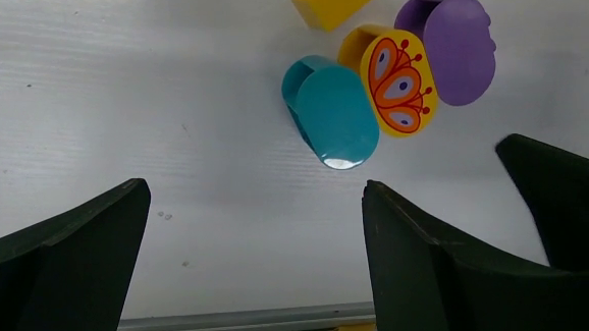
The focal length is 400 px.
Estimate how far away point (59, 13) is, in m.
0.198
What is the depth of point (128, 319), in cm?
27.7
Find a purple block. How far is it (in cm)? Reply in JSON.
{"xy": [451, 23], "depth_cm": 21.1}
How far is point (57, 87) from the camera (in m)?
0.210
